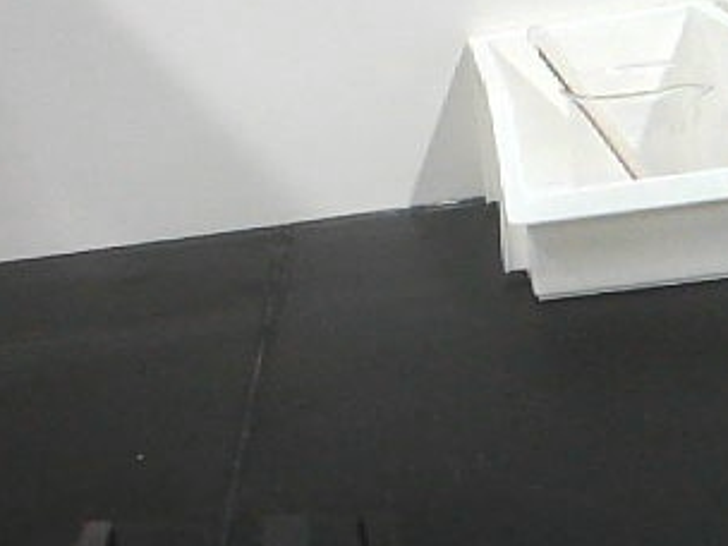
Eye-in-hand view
So how far away from us is the spot at pixel <360, 176> in this picture?
Options: 0.294 m | 0.171 m | 0.503 m | 0.862 m
0.862 m
Could you estimate how far the spot at pixel <422, 202> is from the camera?
Options: 0.864 m | 0.229 m | 0.445 m
0.864 m
The spot at pixel <104, 68>: less than 1.6 m from camera?
Options: No | Yes
Yes
